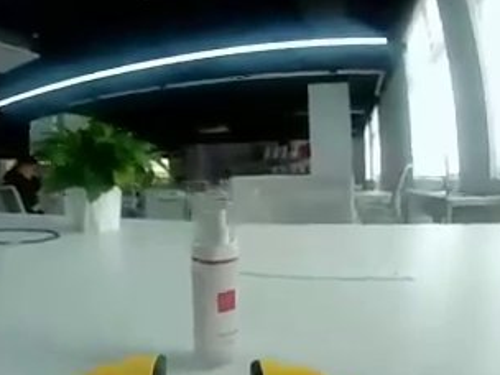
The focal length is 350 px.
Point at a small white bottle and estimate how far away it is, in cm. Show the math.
Location: (214, 252)
Edges: (193, 283), (237, 283)
Size in the image = 237 − 193 = 44 px
Real size ≈ 3.2 cm
Distance = focal length × real size ÷ size in the image = 350 × 3.2 ÷ 44 = 25.5 cm
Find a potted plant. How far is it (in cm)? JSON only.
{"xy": [97, 158], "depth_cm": 87.6}
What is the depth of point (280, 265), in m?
0.563
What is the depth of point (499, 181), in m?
1.529
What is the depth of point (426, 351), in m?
0.226
